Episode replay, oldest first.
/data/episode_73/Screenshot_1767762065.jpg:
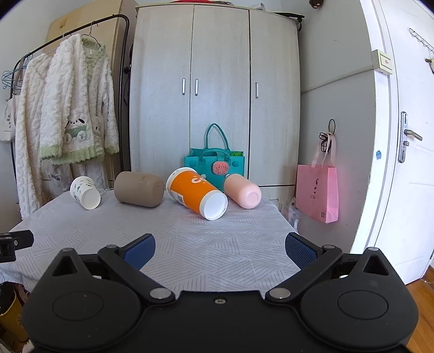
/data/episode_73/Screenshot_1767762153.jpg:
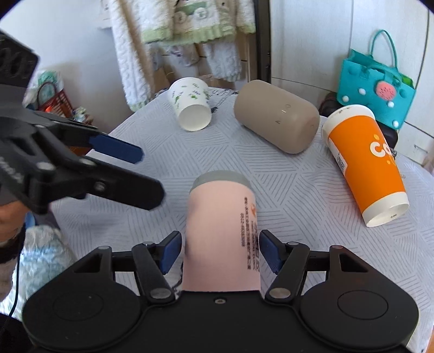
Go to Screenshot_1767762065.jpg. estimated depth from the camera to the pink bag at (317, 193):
36.1 inches.
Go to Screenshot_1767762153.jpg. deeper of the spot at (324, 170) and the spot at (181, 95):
The spot at (181, 95).
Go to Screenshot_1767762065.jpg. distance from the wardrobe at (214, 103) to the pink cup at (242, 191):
31.9 inches.
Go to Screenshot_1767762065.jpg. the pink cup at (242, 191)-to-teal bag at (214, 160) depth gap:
20.7 inches.
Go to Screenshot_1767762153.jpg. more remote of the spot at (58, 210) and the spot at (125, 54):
The spot at (125, 54).
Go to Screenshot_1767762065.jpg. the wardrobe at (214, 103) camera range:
42.5 inches.
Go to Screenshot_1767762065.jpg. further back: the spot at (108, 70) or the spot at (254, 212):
The spot at (108, 70).
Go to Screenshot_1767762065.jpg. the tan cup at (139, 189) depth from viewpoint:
16.3 inches.
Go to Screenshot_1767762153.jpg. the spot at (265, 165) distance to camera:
10.1 inches.
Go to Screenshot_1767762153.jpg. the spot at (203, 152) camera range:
11.1 inches.
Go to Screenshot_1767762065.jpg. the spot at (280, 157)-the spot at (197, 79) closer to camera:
The spot at (197, 79).
